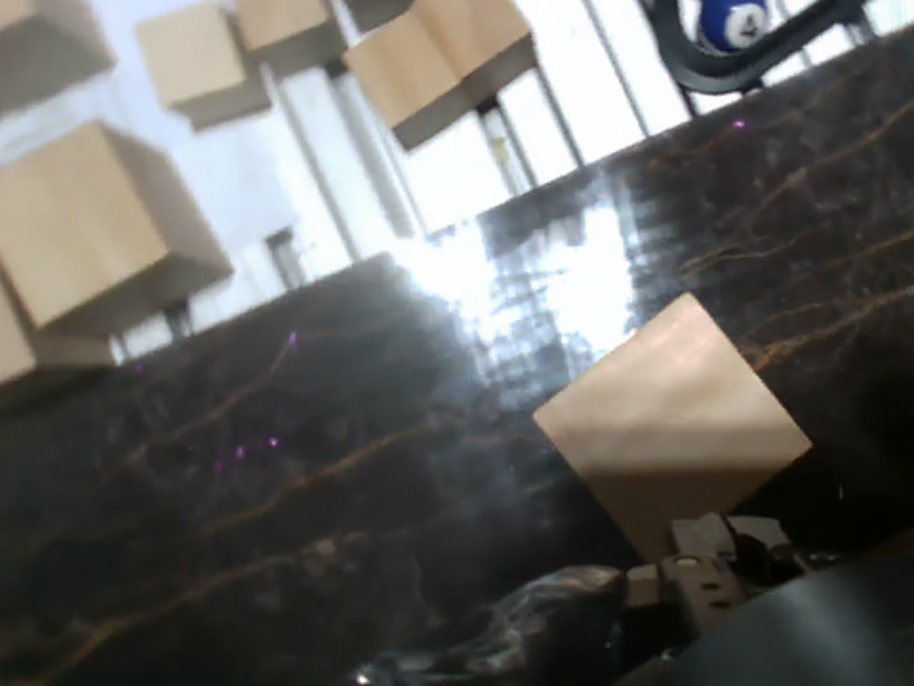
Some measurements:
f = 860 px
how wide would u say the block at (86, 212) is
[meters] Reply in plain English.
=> Around 0.064m, I'd say.
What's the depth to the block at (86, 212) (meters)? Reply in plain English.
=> 0.265m.
